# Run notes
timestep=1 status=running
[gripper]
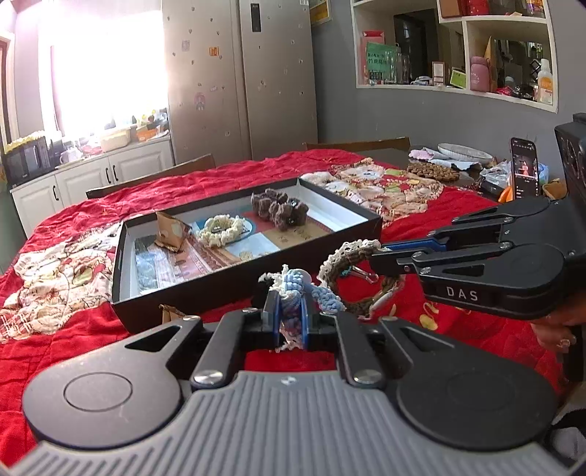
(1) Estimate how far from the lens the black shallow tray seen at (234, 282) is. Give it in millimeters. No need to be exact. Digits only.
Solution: 260
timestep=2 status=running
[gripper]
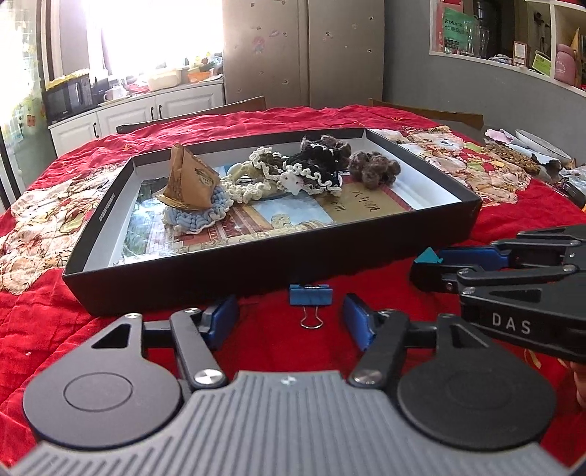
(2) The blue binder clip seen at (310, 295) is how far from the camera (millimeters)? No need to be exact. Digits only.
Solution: 164
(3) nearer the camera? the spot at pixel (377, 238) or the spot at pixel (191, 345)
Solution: spot at pixel (191, 345)
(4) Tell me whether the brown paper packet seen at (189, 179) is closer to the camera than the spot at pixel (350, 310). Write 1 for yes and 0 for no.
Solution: 0
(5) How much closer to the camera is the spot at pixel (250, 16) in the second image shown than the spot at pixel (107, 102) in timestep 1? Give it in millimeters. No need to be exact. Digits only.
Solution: 630
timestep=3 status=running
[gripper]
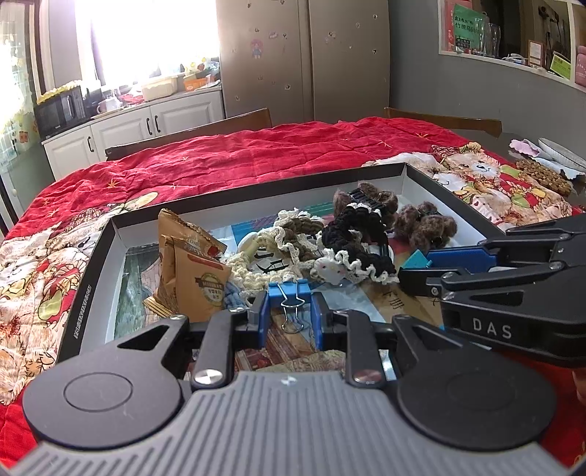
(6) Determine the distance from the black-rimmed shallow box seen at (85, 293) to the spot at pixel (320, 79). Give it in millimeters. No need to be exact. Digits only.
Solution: 1396
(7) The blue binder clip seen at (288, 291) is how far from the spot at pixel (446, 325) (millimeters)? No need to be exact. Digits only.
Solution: 89
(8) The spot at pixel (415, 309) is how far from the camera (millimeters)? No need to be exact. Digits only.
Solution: 167
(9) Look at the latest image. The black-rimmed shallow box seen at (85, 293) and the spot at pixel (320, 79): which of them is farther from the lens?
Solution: spot at pixel (320, 79)
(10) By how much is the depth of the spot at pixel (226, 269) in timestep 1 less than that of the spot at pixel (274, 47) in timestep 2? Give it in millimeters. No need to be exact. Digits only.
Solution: 925
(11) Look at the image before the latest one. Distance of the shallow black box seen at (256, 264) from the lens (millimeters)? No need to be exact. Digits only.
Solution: 158
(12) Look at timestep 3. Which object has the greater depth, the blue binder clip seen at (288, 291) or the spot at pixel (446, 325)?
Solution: blue binder clip seen at (288, 291)
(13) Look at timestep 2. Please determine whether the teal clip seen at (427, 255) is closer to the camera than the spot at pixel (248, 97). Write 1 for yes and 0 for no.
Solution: 1
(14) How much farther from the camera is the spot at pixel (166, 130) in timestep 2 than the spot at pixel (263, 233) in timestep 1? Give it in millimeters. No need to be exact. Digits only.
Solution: 134
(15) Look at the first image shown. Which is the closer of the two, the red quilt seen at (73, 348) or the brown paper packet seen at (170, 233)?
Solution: red quilt
